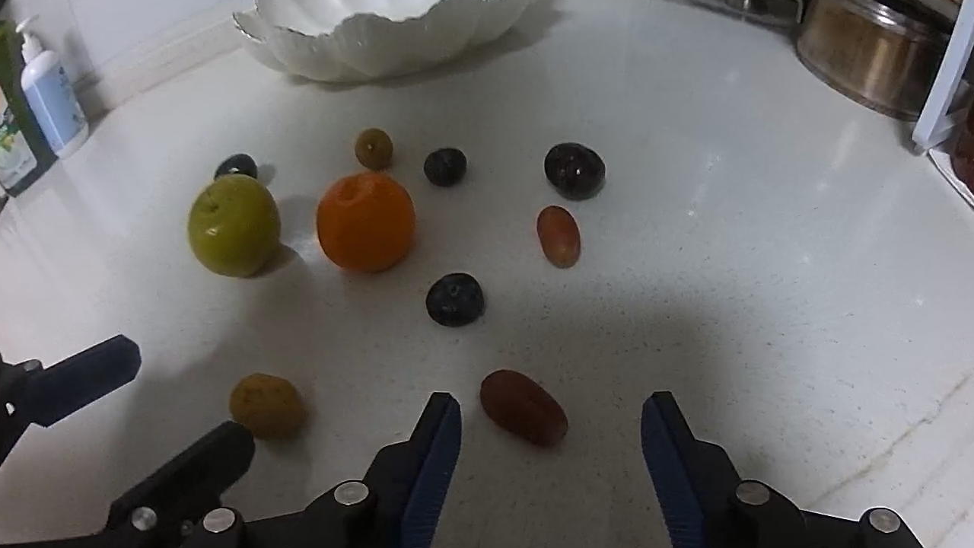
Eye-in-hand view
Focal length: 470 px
If a tape measure were stretched from the dark red oblong fruit at pixel (516, 404) to the orange fruit at pixel (364, 215), which way would it unroll in the image, left or right?
=> left
Along the image's horizontal, which way should someone push the small olive-coloured fruit at pixel (233, 215) to move it toward the dark red oblong fruit at pixel (516, 404), right or left?
=> right
